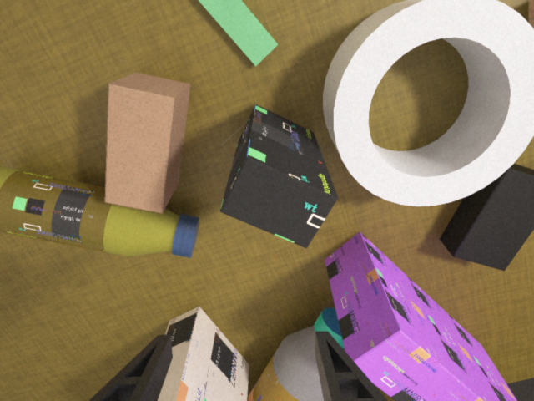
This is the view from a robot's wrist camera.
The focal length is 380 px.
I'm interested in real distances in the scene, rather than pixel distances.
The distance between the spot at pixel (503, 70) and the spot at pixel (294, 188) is 0.13 m.
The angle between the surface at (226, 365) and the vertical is 0°.
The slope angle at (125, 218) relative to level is 42°.
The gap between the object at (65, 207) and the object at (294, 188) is 0.06 m.
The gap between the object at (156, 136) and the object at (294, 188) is 0.04 m.
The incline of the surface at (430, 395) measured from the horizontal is 0°.
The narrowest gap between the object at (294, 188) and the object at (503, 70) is 0.01 m.
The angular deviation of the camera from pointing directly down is 26°.
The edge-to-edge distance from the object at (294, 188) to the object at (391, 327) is 0.07 m.
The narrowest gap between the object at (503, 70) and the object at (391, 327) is 0.05 m.
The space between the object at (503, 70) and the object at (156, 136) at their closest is 0.09 m.
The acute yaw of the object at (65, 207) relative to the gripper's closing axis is 14°.
